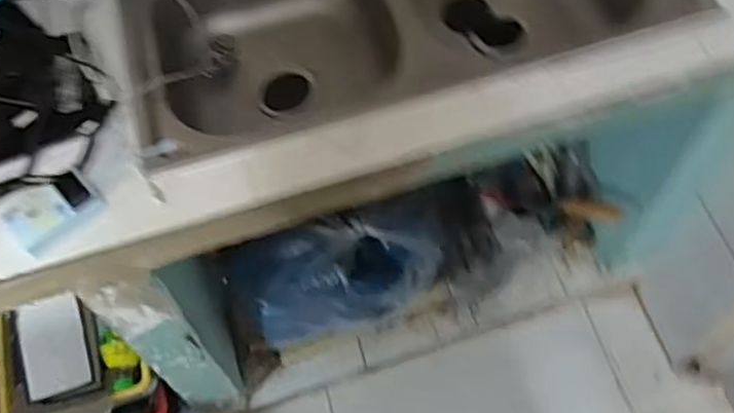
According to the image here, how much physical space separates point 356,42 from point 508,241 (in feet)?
1.59

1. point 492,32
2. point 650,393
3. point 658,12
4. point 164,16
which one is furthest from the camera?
point 650,393

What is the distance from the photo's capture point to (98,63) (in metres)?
0.89

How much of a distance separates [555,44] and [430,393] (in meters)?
0.73

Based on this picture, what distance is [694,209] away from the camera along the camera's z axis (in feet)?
3.85

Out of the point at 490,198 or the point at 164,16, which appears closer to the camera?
the point at 164,16

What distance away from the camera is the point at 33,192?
2.653 ft

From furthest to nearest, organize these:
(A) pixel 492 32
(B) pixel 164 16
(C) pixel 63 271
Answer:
(A) pixel 492 32, (B) pixel 164 16, (C) pixel 63 271

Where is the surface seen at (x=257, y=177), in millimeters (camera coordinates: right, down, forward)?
(-130, -36, 818)

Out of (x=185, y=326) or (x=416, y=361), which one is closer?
(x=185, y=326)

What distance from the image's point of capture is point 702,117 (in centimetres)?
102.7

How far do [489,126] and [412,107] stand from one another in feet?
0.33

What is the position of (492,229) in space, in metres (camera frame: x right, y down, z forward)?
(0.231, 0.040, 1.278)

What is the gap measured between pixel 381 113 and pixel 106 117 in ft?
1.13

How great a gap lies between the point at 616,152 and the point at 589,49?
0.40m

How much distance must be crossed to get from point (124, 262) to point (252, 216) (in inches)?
6.14

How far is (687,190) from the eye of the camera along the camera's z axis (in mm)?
1158

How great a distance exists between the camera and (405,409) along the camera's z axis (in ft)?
4.66

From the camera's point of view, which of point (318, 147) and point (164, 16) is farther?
point (164, 16)

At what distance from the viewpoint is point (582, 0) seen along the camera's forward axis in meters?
1.04

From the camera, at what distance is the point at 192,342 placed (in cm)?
107.9

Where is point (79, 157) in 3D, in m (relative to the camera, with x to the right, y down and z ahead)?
(-0.347, -0.060, 0.828)

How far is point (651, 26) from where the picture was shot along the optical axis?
88.2 centimetres
